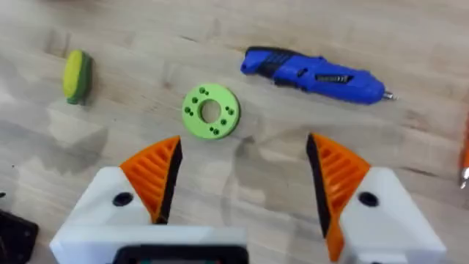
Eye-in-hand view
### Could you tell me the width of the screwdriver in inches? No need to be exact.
2 inches

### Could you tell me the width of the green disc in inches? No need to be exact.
4 inches

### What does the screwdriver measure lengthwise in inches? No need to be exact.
9 inches

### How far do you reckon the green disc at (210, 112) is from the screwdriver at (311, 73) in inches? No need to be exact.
6 inches

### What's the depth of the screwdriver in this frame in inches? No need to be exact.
15 inches

